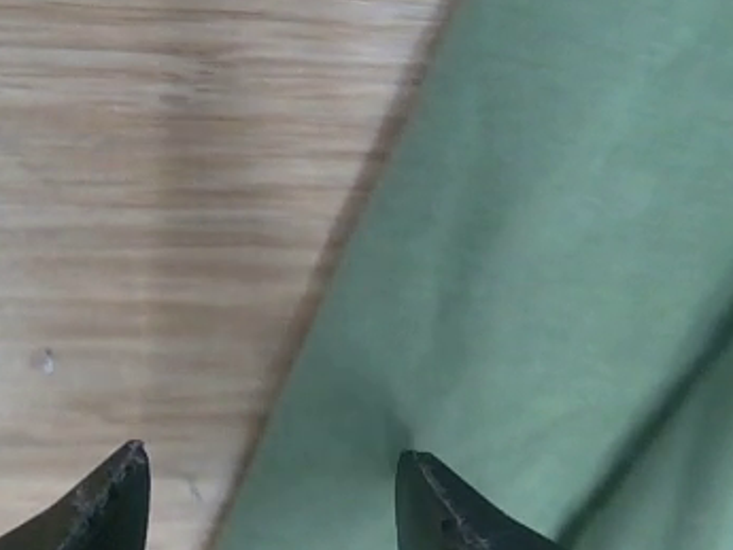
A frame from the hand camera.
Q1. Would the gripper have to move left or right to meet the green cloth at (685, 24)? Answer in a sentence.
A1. To reach the green cloth, the hand has to go right.

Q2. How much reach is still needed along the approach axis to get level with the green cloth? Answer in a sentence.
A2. The green cloth lies ahead of the gripper tips, along the gripper axis, by 0.047 metres.

